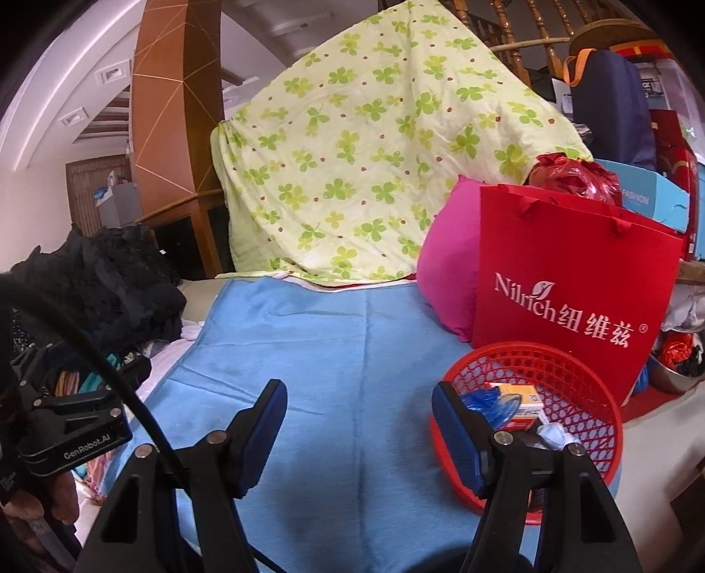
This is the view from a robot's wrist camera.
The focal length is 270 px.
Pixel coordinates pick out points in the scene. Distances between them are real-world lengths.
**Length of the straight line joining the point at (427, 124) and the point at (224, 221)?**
Roughly 978 mm.

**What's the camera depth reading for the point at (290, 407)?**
Approximately 455 mm.

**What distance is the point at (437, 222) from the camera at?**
692 mm from the camera.

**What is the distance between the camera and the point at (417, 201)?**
966 mm from the camera.

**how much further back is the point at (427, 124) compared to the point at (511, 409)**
It's 498 mm deeper.

